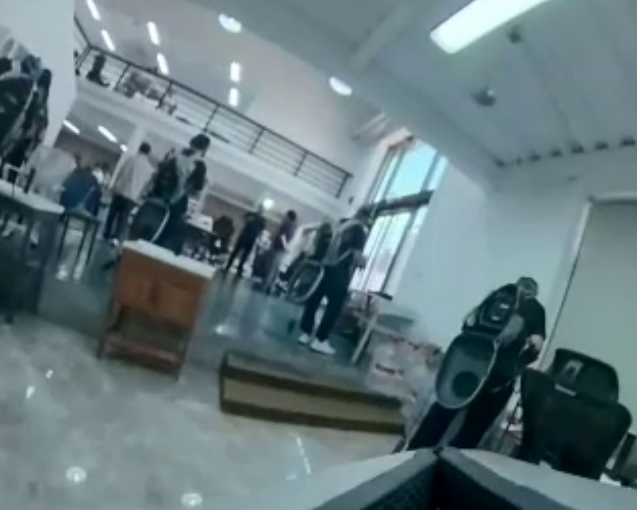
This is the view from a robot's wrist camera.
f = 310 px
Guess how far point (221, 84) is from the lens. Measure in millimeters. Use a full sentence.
From the viewpoint of this photo, point (221, 84) is 7288 mm away.

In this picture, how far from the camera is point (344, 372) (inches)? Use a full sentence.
The estimated depth of point (344, 372) from the camera is 112.6 in.

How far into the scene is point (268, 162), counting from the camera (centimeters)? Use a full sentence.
Point (268, 162) sits 759.7 cm from the camera.

